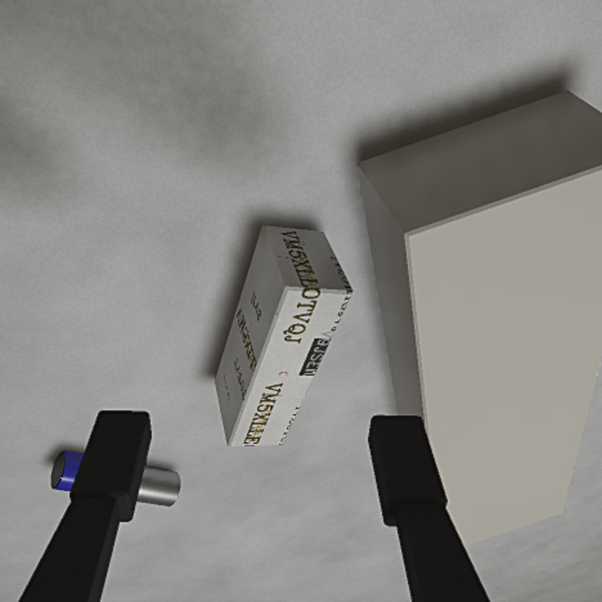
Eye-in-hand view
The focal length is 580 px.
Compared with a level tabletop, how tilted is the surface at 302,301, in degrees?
Around 0°
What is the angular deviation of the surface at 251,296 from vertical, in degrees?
Around 0°
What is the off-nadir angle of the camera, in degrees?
Around 45°
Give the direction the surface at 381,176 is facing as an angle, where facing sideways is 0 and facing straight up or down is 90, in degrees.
Around 0°
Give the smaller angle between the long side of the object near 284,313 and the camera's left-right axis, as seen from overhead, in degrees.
Around 72°
